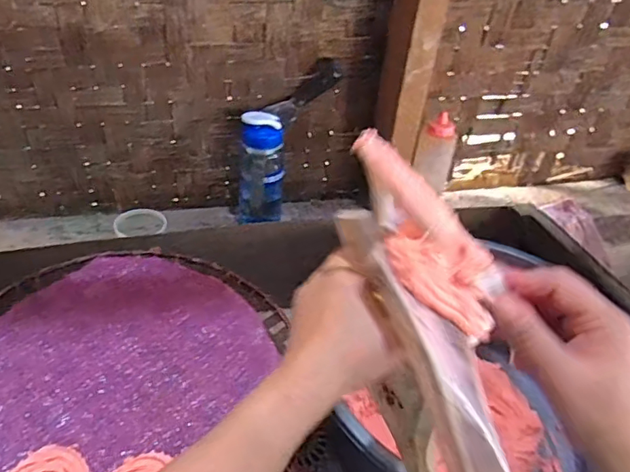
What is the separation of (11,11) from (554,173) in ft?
3.34

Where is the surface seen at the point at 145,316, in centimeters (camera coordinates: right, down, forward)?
(-19.7, 9.2, 58.7)

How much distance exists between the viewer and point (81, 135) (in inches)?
31.39

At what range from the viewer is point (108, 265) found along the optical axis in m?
0.64

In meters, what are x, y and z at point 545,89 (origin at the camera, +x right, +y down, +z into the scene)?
(0.399, -0.259, 0.972)

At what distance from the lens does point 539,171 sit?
3.564 ft

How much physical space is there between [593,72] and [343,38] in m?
0.47

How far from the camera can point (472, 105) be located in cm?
95.8

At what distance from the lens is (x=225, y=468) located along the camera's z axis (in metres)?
0.30

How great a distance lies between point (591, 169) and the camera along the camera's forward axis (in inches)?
44.25

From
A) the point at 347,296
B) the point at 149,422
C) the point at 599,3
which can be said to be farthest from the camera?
the point at 599,3

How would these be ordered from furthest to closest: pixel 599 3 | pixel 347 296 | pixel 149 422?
pixel 599 3 > pixel 149 422 > pixel 347 296

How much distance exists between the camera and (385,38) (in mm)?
821

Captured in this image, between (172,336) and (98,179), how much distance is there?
1.342 ft

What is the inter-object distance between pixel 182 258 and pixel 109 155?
29.0cm

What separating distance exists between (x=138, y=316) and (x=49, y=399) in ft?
0.42

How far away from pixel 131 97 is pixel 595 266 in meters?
0.72

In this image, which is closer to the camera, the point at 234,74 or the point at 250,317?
the point at 250,317

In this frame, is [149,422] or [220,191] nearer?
[149,422]

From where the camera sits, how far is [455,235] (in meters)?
0.32

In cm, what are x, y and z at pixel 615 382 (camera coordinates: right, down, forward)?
(16.5, 8.1, 31.6)

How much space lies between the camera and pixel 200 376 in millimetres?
533

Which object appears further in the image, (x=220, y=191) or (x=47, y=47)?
(x=220, y=191)
